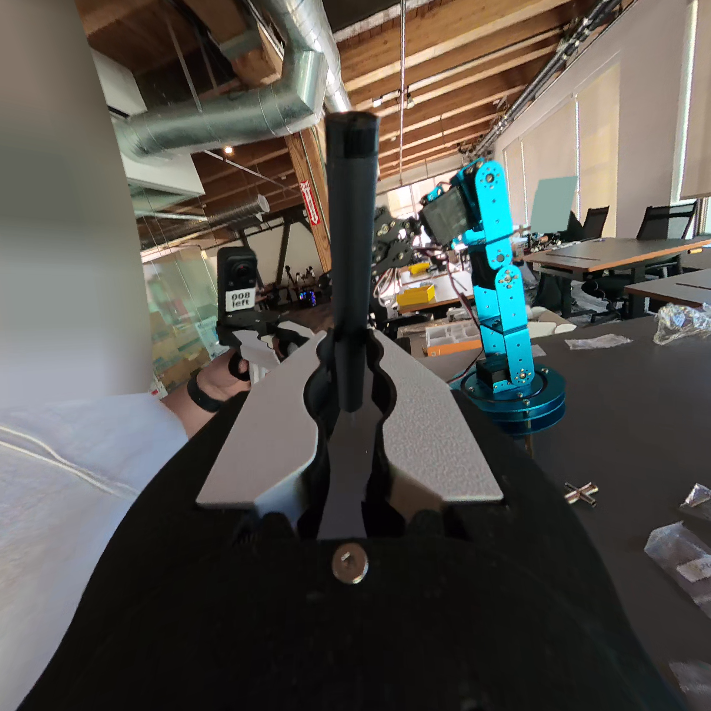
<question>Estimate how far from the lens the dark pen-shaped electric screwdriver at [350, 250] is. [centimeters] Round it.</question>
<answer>11</answer>
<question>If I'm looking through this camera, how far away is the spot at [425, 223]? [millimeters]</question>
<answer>286</answer>
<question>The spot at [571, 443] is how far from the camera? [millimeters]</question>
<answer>333</answer>
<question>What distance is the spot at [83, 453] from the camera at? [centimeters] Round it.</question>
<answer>25</answer>
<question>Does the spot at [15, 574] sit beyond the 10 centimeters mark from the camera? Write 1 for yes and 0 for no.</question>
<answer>1</answer>
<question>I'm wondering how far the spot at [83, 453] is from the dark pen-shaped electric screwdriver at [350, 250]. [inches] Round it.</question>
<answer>11</answer>
